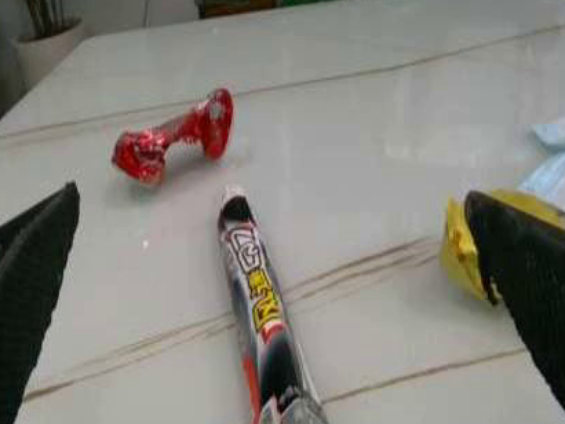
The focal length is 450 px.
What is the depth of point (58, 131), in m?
0.598
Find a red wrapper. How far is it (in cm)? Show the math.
Location: (174, 136)
Endpoints: (120, 169), (232, 116)
Span in pixels = √((232 - 120)² + (169 - 116)²) = 124 px
True span ≈ 11.8 cm
Distance from the camera = focal length · true span / span in pixels = 450 · 11.8 / 124 = 42.8 cm
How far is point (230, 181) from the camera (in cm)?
44.2
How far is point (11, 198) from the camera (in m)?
0.486
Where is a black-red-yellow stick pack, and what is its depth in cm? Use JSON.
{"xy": [262, 320], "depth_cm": 26.9}
